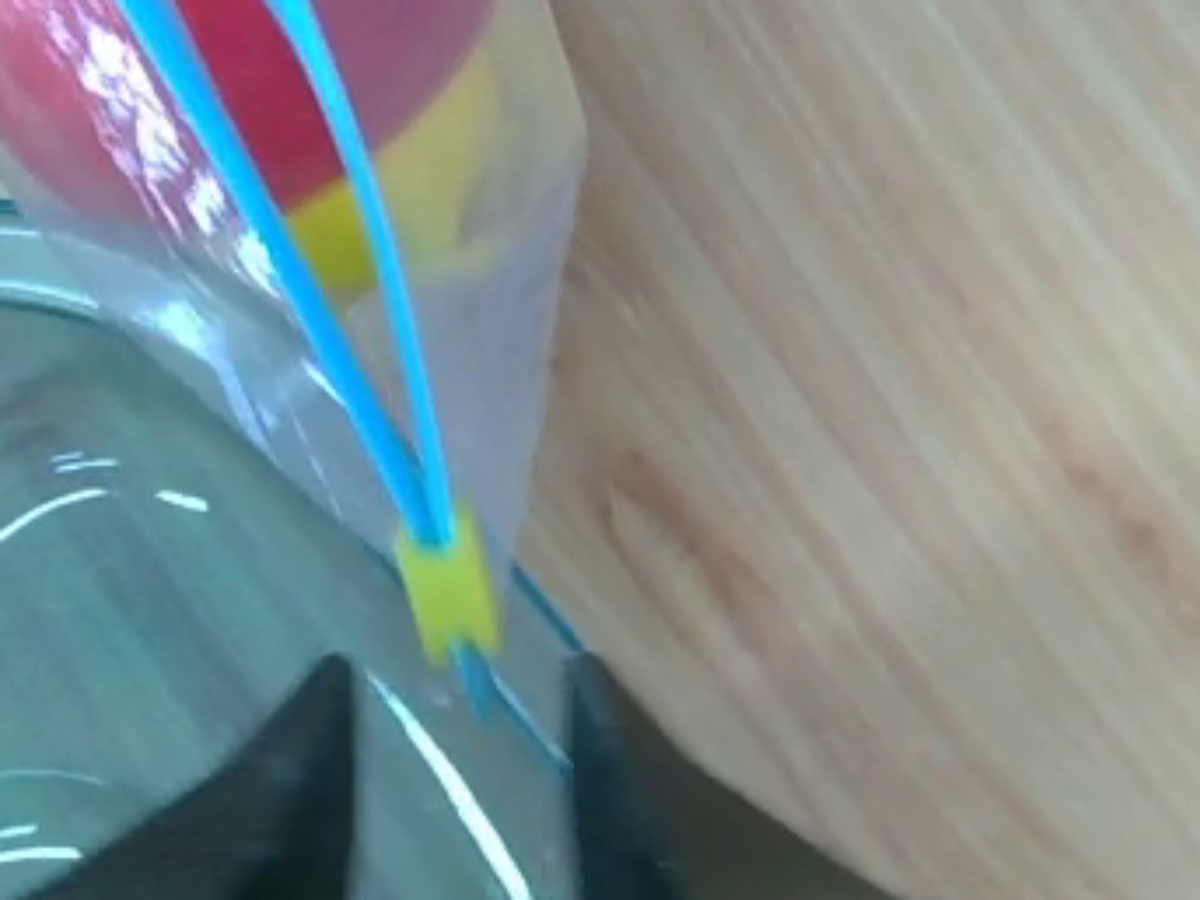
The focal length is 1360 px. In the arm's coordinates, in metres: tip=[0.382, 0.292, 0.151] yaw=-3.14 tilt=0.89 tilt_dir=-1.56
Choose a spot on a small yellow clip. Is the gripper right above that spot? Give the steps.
Small yellow clip: at (446, 579)
Spot straight below the gripper: (476, 622)
Gap right in the picture: about -0.002 m
Gap up in the picture: about 0.013 m
Picture right, in the arm's axes = (cos(yaw), sin(yaw)) = (cos(-3.14), sin(-3.14)) = (-1.000, -0.002)
Picture up, in the arm's axes = (-sin(yaw), cos(yaw)) = (0.002, -1.000)
Move = gap right * picture right + gap up * picture up = -0.002 * (-1.000, -0.002) + 0.013 * (0.002, -1.000) = (0.002, -0.013) m
Goal = tip + move = (0.382, 0.292) + (0.002, -0.013) = (0.384, 0.279) m
Distance to move = sqrt(0.002^2 + (-0.013)^2) = 0.013 m
Lined up (within 0.02 m)? 0.013 < 0.02, so yes
